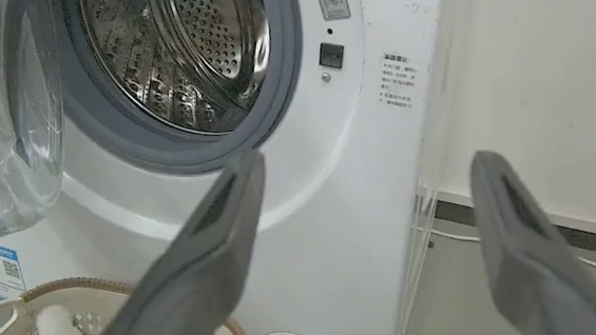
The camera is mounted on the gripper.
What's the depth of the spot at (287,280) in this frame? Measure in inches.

23.0

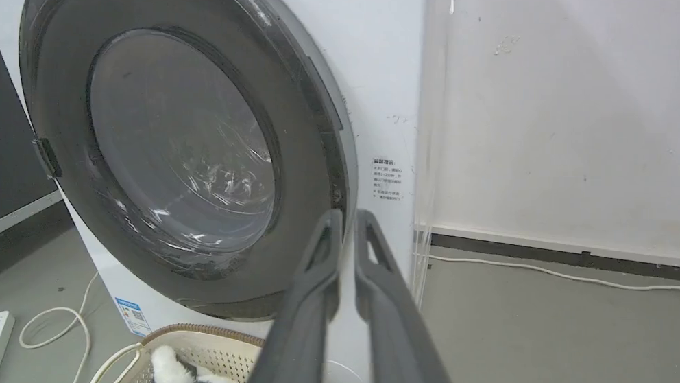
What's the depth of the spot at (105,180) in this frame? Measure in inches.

19.8

